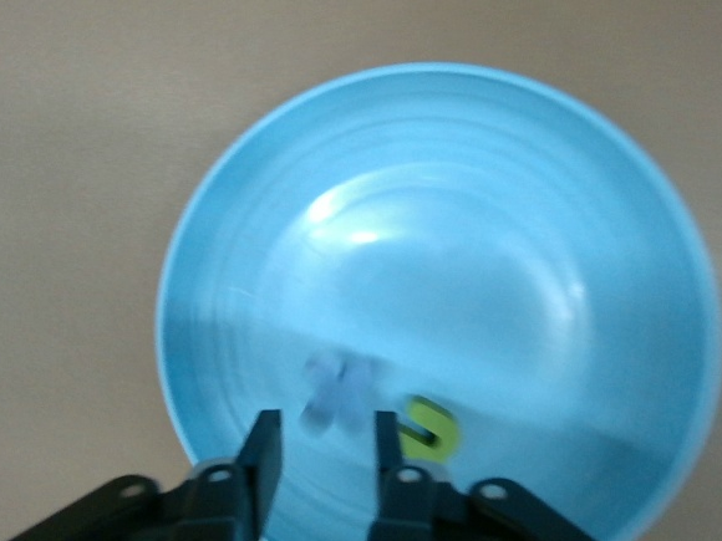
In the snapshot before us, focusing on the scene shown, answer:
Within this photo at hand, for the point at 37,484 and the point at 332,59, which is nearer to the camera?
the point at 332,59

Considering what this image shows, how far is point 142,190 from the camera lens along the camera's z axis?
8.24 inches

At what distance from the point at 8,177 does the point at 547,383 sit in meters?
0.251

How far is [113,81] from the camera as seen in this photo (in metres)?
0.206

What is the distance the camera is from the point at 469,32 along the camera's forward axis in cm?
18.8

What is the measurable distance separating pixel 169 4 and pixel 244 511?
0.198 metres

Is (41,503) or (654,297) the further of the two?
(41,503)

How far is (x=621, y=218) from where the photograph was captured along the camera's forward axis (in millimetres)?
173

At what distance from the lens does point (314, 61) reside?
19.6cm

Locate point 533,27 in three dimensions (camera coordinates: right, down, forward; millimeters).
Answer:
(66, -93, 185)

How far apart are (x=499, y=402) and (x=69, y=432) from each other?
197 millimetres

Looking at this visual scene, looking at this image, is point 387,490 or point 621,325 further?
point 621,325

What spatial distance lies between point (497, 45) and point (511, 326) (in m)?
0.110

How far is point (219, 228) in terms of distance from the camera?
189 mm

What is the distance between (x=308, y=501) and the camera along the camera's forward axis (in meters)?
0.200

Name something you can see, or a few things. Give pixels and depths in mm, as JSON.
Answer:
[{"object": "pale blurred letter", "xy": [337, 391], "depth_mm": 201}, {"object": "blue plate", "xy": [452, 194], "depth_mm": 189}, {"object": "yellow-green letter", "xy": [427, 427], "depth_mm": 194}]

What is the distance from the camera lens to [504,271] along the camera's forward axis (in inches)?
7.48

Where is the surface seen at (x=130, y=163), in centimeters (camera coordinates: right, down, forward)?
(-10.1, -4.7, 20.9)
